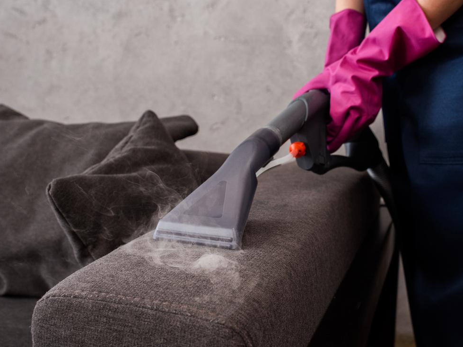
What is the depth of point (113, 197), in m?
0.926
